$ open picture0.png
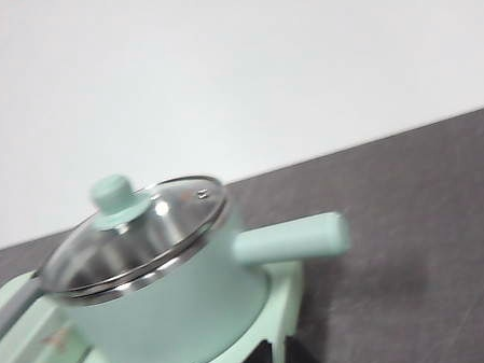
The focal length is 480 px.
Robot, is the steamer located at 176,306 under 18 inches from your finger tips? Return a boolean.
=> true
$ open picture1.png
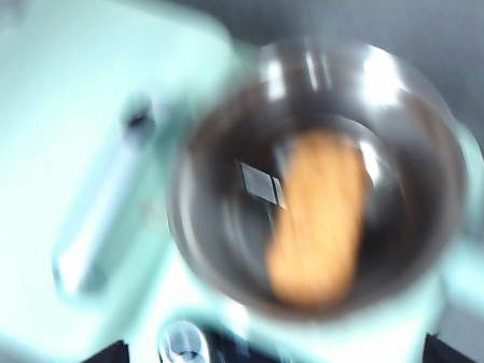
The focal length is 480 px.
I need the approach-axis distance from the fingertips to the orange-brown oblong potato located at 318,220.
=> Around 5.4 inches to go.
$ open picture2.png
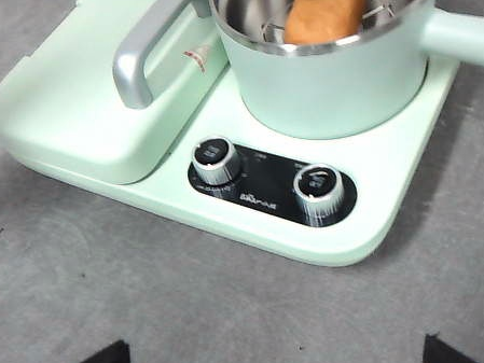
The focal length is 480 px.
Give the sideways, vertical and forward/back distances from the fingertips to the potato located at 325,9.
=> 1.3 inches to the right, 3.8 inches up and 10.0 inches forward to get there.
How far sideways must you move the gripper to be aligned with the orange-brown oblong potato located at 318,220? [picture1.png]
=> 0.9 inches to the right, more or less.
